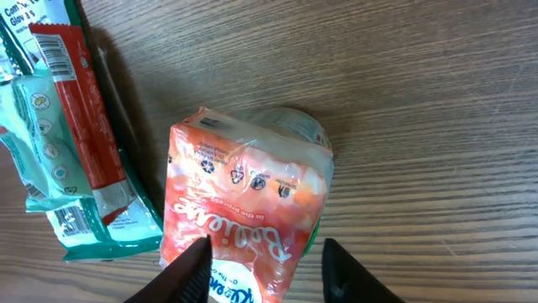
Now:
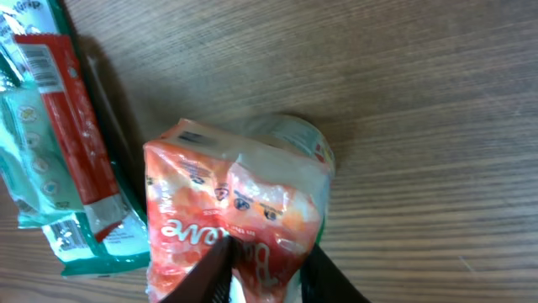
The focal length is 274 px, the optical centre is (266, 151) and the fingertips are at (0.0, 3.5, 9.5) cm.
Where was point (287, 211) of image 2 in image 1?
[301, 185]
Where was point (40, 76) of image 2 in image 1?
[55, 65]
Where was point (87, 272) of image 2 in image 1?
[90, 256]
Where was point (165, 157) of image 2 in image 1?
[187, 139]
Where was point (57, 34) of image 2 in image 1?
[70, 25]
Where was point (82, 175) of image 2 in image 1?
[92, 161]
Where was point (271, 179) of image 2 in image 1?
[285, 158]
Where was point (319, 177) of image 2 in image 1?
[324, 160]
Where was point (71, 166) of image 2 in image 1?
[82, 152]
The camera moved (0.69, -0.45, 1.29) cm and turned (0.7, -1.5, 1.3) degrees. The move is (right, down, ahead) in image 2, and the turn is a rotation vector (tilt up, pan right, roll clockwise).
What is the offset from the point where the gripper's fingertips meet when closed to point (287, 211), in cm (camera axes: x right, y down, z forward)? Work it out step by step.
Same point in image 1: (301, 185)
Lens distortion: small
Corrected for the turn = (301, 185) rotated by (-0.7, 1.5, -1.3) degrees = (309, 188)
Disparity in y = 188 - 211 = -23 px
Pixels from centre = 188 - 151 = 37 px
Depth = (focal length * move down - pixels from centre * move ahead) / disparity = (274 * (-0.45) - 37 * 1.29) / (-23) = (-123.3 - 47.73) / (-23) = -171.03 / (-23) = 7.4 cm
Right of the camera = (x - centre x) * depth / focal length = (287 - 266) * 7.4 / 274 = 0.6 cm
Down from the camera = (y - centre y) * depth / focal length = (211 - 151) * 7.4 / 274 = 1.6 cm
From the fingertips = (right, down, depth) - fingertips = (0.6, 1.6, 7.4) - (0.0, 3.5, 9.5) = (0.6, -1.9, -2.1) cm
Is that point where the fingertips would close? no
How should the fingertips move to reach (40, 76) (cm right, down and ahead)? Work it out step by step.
Same point in image 1: (55, 65)
Lens distortion: small
Corrected for the turn = (55, 65) rotated by (-0.7, 1.5, -1.3) degrees = (65, 75)
Disparity in x = 65 - 40 = 25 px
Pixels from centre = 65 - 266 = -201 px
Depth = (focal length * move right - pixels from centre * move ahead) / disparity = (274 * 0.69 - (-201) * 1.29) / 25 = (189.06 - (-259.29)) / 25 = 448.35 / 25 = 17.9 cm
Right of the camera ~ -15.0 cm
Down from the camera ~ -5.0 cm
From the fingertips = (right, down, depth) - fingertips = (-15.0, -5.0, 17.9) - (0.0, 3.5, 9.5) = (-15.0, -8.5, 8.4) cm
Is that point where the fingertips would close? no
